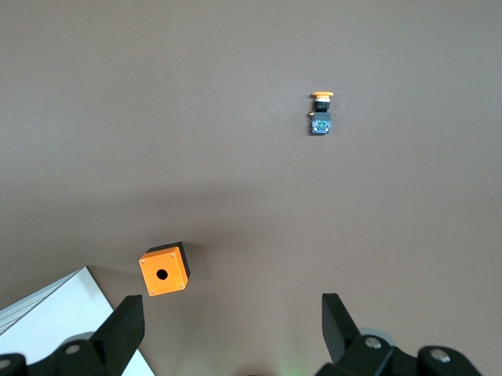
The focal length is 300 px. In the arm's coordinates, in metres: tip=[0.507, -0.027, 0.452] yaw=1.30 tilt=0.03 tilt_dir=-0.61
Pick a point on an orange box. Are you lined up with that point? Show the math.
Orange box: pixel (165, 265)
Spot straight below the gripper: (247, 185)
Gap right in the picture ≈ -0.160 m
Gap up in the picture ≈ -0.143 m
Picture right, in the arm's axes = (cos(yaw), sin(yaw)) = (cos(1.30), sin(1.30)) = (0.267, 0.964)
Picture up, in the arm's axes = (-sin(yaw), cos(yaw)) = (-0.964, 0.267)
Move = gap right * picture right + gap up * picture up = -0.160 * (0.267, 0.964) + (-0.143) * (-0.964, 0.267) = (0.095, -0.192) m
Target = tip + move = (0.507, -0.027) + (0.095, -0.192) = (0.602, -0.219) m
Length of the move = sqrt(0.095^2 + (-0.192)^2) = 0.214 m
Lined up (within 0.02 m)? 0.214 >= 0.02, so no
